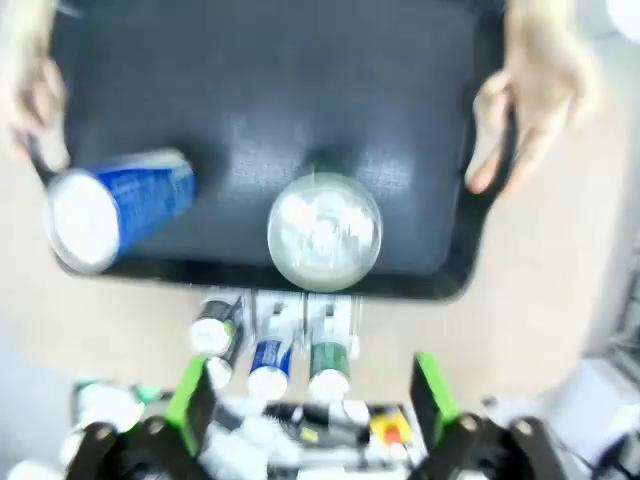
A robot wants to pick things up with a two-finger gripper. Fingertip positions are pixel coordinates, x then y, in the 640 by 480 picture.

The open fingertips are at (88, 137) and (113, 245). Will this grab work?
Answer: No

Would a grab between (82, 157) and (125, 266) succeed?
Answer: Yes

